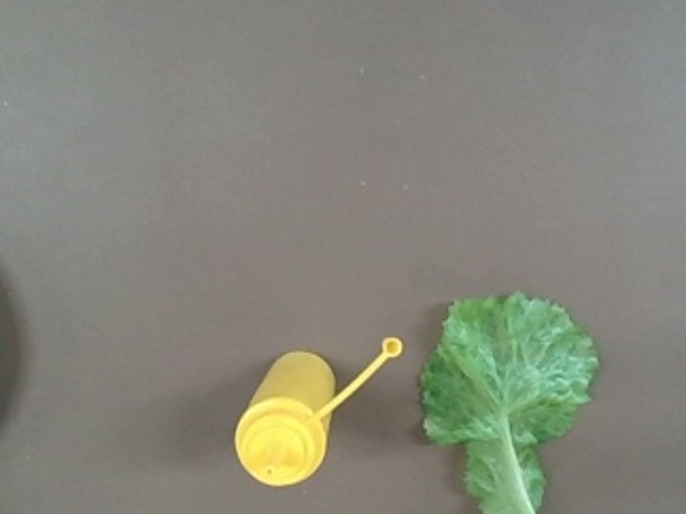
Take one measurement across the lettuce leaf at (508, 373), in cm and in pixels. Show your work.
True size ≈ 14.0 cm
Edges: (475, 500), (529, 299)
Apparent size = √((529 − 475)² + (500 − 299)²) = 208 px
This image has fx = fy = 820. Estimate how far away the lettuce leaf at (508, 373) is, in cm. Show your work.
Depth = focal length × true size / apparent size = 820 × 14.0 / 208 = 55.2 cm
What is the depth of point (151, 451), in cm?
57.6
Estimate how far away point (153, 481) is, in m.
0.579
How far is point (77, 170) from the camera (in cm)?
55.2
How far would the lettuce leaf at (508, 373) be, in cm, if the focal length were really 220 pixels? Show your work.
Depth = focal length × true size / apparent size = 220 × 14.0 / 208 = 14.8 cm
